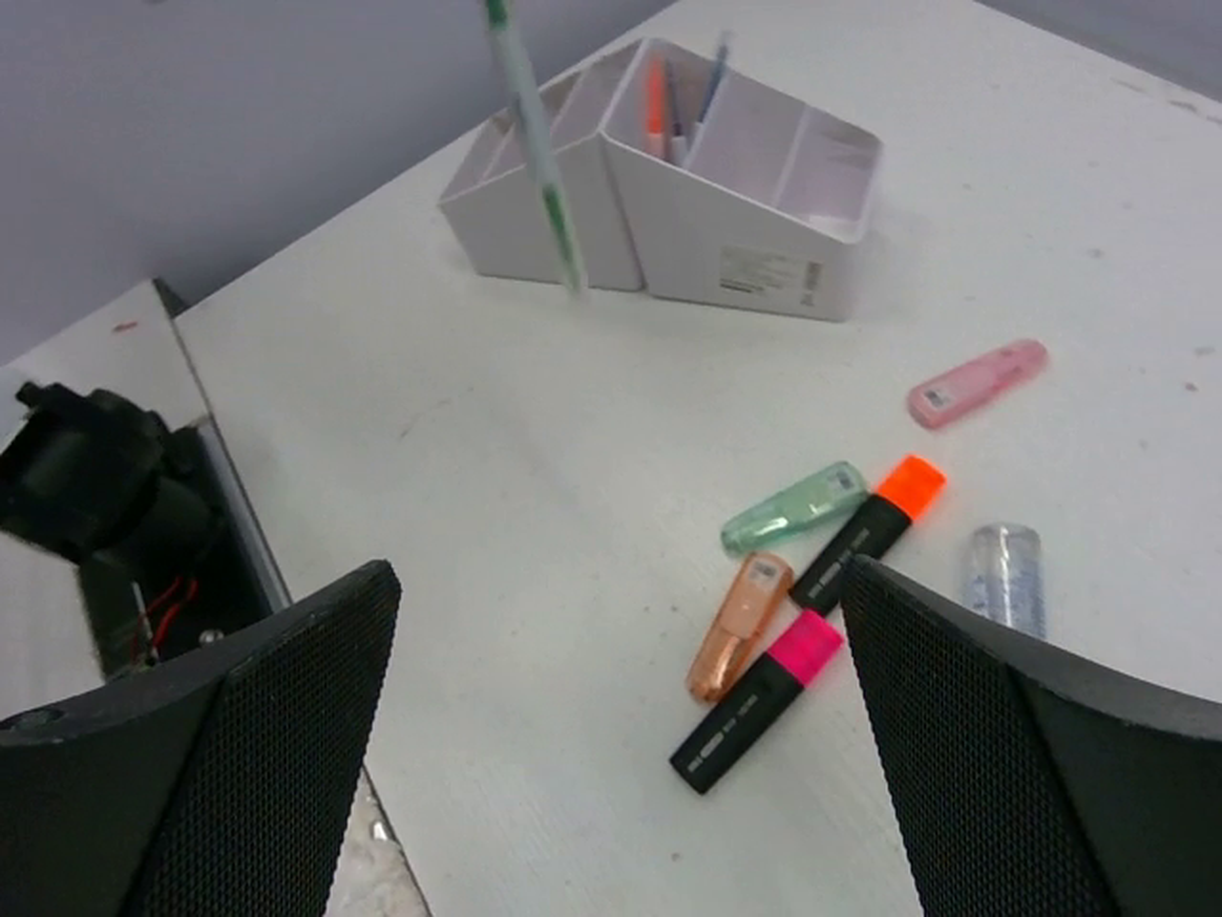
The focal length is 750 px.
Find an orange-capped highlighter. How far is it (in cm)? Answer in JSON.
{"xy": [766, 577], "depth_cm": 39.7}
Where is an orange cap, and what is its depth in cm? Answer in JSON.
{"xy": [909, 488], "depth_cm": 40.4}
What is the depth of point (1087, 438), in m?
0.41
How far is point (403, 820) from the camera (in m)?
0.39
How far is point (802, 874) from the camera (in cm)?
33.9
